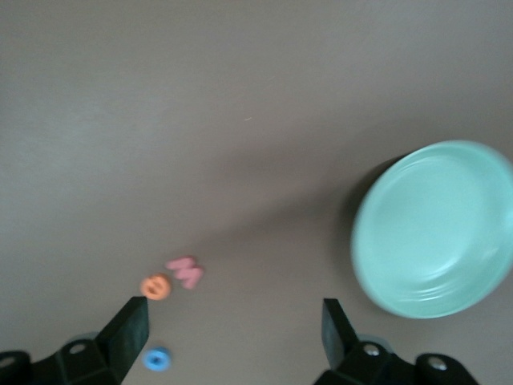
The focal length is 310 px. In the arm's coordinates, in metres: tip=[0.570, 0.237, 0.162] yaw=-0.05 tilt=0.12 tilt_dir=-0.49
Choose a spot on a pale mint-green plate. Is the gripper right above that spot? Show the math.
Pale mint-green plate: at (437, 228)
Where the gripper would land: (229, 224)
Offset right in the image ≈ 0.236 m
Offset up in the image ≈ -0.015 m
Image right, in the arm's axes = (cos(yaw), sin(yaw)) = (cos(-0.05), sin(-0.05)) = (0.999, -0.050)
Image up, in the arm's axes = (-sin(yaw), cos(yaw)) = (0.050, 0.999)
Move = offset right · image right + offset up · image up = 0.236 · (0.999, -0.050) + (-0.015) · (0.050, 0.999) = (0.235, -0.027) m
Goal = tip + move = (0.570, 0.237) + (0.235, -0.027) = (0.805, 0.210) m
Distance to move = √(0.235² + (-0.027)²) = 0.237 m
Lined up (within 0.02 m)? 0.237 ≥ 0.02, so no
